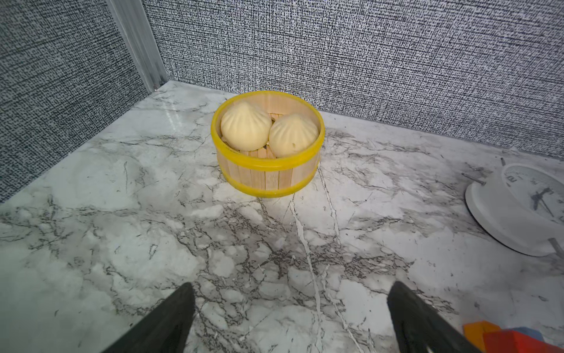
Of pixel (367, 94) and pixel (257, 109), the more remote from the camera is pixel (367, 94).
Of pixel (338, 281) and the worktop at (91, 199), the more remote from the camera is the worktop at (91, 199).
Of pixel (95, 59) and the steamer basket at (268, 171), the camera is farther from pixel (95, 59).
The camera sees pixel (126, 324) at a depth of 18.2 centimetres.
